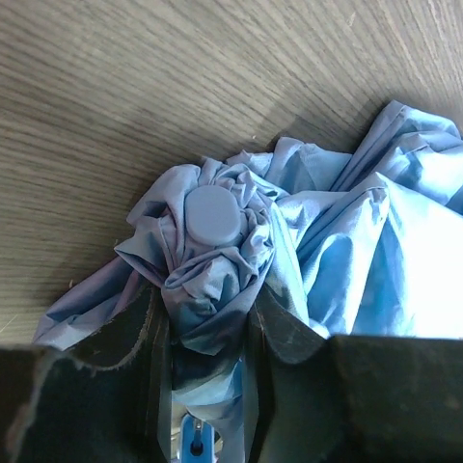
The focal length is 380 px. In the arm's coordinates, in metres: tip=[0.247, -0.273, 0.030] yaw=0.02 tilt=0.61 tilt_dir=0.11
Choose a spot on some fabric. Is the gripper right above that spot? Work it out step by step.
Fabric: pixel (392, 238)
Where the gripper would land: (181, 249)
Offset right in the picture: about 0.070 m
Offset up in the picture: about 0.008 m
Picture right, in the arm's axes = (cos(yaw), sin(yaw)) = (cos(0.02), sin(0.02)) = (1.000, 0.020)
Picture up, in the arm's axes = (-sin(yaw), cos(yaw)) = (-0.020, 1.000)
Move = offset right * picture right + offset up * picture up = 0.070 * (1.000, 0.020) + 0.008 * (-0.020, 1.000) = (0.070, 0.009) m
Target = tip + move = (0.247, -0.273) + (0.070, 0.009) = (0.317, -0.264) m
Length of the move = sqrt(0.070^2 + 0.009^2) = 0.071 m
Lined up (within 0.02 m)? 0.071 >= 0.02, so no
